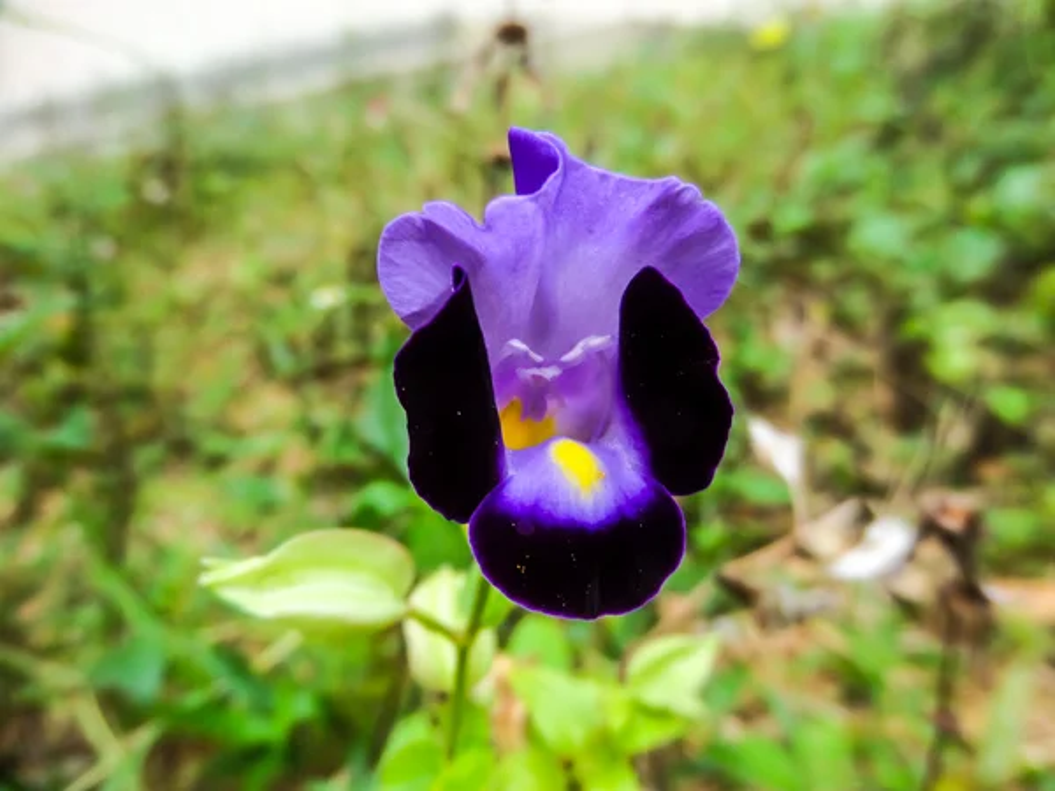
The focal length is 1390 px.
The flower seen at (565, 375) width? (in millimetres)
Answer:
21 mm
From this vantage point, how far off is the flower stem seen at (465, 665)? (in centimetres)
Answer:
10.8 cm
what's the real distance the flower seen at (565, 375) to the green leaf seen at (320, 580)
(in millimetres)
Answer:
25 mm
